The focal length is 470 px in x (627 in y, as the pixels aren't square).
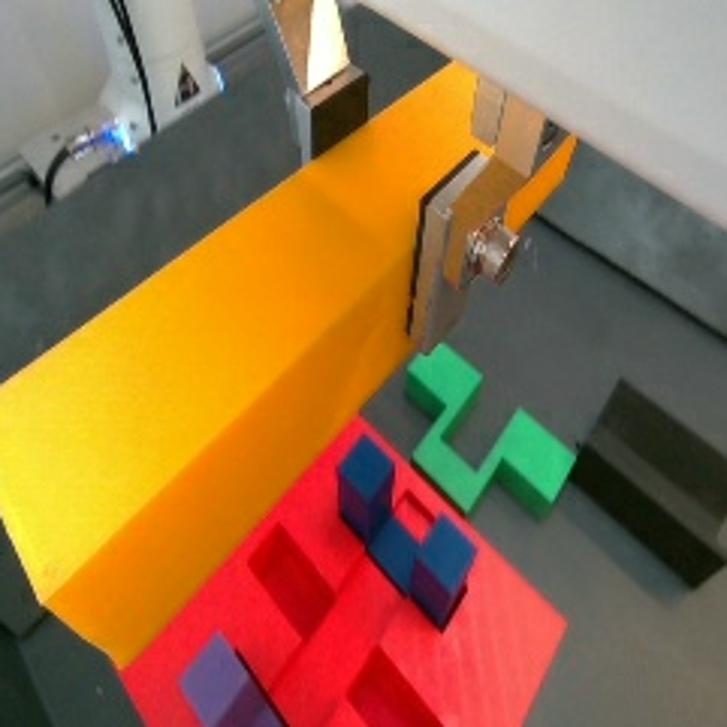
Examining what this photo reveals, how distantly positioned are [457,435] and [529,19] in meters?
0.425

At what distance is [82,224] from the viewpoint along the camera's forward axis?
39.7 centimetres

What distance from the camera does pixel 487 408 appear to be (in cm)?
48.7

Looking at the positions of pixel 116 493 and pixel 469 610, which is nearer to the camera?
pixel 116 493

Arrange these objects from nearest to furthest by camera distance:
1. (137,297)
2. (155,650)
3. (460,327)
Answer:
(137,297), (155,650), (460,327)

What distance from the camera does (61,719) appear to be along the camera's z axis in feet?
1.150

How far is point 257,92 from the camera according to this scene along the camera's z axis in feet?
1.592

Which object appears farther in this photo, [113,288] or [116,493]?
[113,288]

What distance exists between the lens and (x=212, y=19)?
859 millimetres

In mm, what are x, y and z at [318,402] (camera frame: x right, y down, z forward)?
(-12, 8, 127)

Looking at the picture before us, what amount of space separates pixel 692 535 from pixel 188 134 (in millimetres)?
508

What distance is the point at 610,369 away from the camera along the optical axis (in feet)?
1.673

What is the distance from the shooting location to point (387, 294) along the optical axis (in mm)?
131

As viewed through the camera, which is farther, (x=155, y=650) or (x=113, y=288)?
(x=113, y=288)

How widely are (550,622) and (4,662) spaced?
1.336ft

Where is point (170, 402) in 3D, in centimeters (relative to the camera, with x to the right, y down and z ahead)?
(-4.2, 0.6, 10.1)

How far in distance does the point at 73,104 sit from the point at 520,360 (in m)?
0.733

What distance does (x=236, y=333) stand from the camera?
0.367 ft

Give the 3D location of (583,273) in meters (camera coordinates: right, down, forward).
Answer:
(0.267, -0.082, 0.579)

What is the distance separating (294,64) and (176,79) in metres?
0.489

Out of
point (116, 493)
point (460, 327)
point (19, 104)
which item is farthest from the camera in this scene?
point (19, 104)

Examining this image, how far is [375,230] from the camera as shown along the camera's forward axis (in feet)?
0.439

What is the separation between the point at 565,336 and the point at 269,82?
1.253 ft
